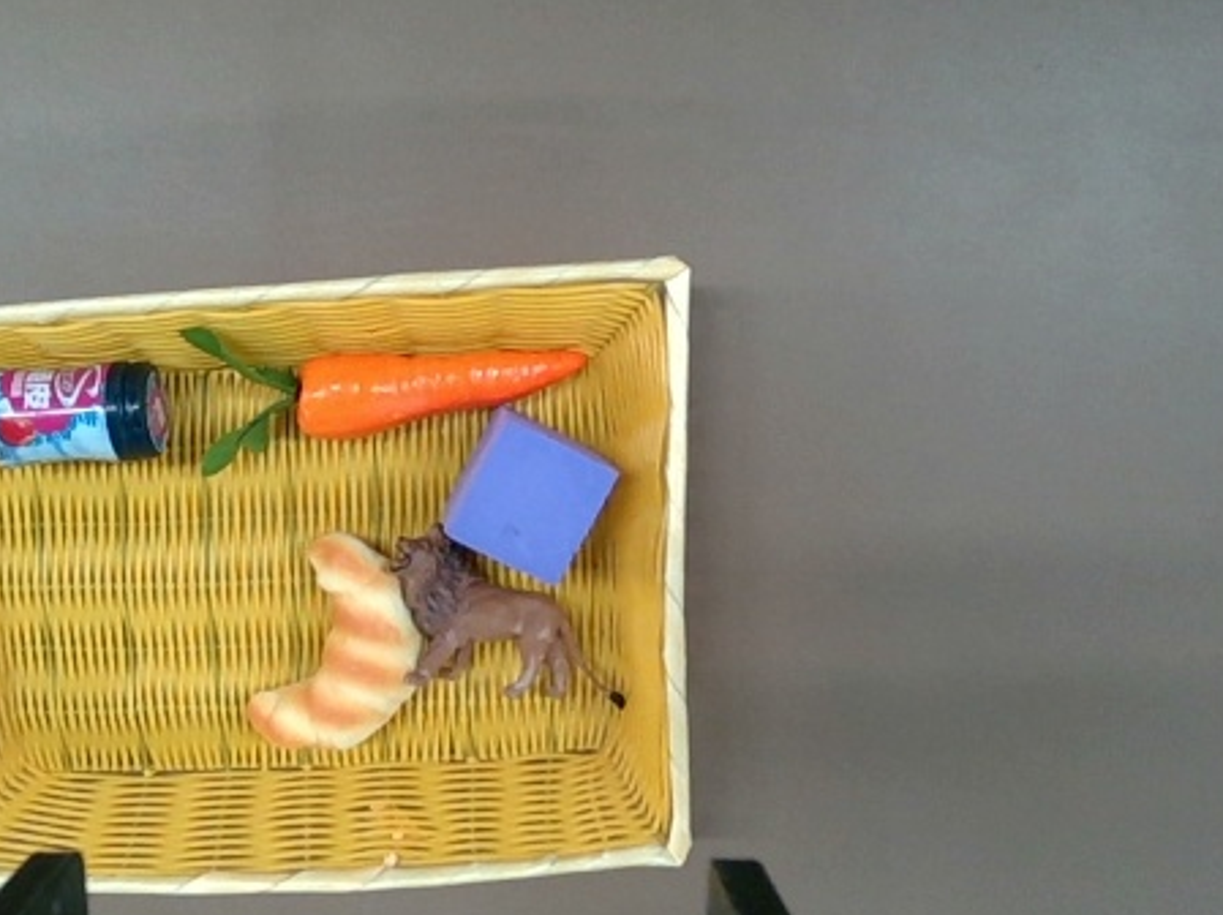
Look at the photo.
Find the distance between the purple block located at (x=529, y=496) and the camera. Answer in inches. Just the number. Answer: 19.0
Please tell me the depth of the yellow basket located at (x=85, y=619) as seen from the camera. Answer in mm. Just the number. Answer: 560
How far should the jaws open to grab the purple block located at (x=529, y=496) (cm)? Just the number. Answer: 6.4
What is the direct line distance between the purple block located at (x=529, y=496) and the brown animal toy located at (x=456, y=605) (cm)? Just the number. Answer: 7.5
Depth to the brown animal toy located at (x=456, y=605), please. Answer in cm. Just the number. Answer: 52.2
